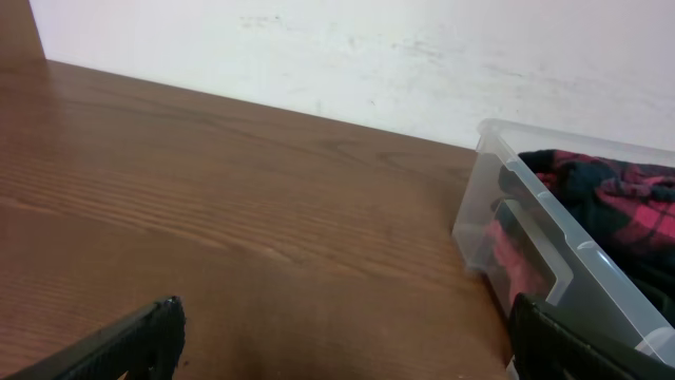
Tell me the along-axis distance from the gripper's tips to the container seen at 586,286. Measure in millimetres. The container seen at 586,286: 86 mm.
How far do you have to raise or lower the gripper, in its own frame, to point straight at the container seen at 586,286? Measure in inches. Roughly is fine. Move 3 in down.
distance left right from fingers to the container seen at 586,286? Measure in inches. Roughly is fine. Close to 6 in to the right.
